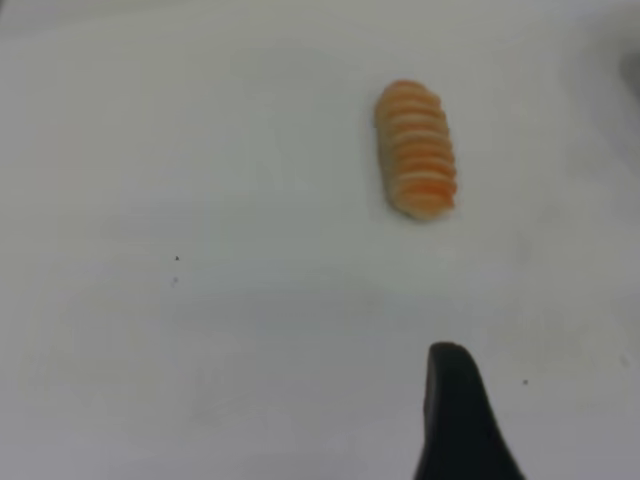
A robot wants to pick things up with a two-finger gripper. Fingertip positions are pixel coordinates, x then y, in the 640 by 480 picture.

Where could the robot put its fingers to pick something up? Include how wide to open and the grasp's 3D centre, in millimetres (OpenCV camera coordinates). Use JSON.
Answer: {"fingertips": [[369, 154], [458, 152]], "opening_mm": 83, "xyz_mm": [81, -87, 568]}

